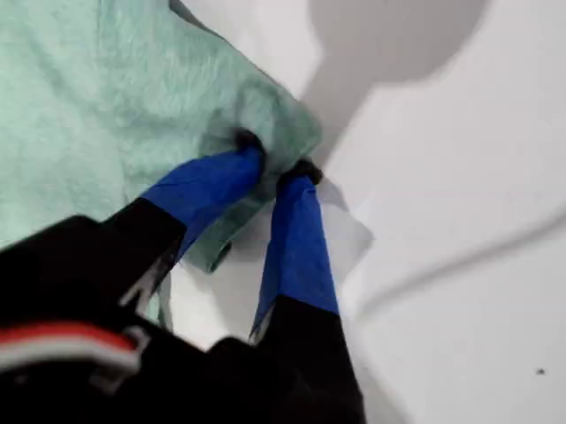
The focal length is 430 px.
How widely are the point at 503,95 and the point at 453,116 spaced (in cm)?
1.7

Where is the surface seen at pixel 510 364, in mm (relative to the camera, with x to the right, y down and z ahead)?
(95, 63, 181)

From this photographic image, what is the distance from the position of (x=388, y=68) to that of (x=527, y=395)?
0.145 m

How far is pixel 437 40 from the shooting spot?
15.5 centimetres

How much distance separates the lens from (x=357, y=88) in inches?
6.76

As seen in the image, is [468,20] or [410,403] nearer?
[468,20]

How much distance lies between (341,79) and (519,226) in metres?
0.087

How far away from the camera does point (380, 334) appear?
203 millimetres

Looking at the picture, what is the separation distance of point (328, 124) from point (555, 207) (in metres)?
0.089

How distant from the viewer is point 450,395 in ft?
0.644

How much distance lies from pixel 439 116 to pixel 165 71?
0.368 feet

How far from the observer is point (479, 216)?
6.58 inches

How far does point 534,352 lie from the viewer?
0.175 m

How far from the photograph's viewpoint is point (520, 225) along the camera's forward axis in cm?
16.2

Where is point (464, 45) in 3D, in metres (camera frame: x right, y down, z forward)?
(0.064, -0.058, 0.151)

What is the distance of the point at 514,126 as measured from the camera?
0.500ft

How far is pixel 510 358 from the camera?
0.180m

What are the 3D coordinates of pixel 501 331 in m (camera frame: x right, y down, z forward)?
(0.090, 0.049, 0.178)

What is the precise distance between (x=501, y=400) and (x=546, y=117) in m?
0.119
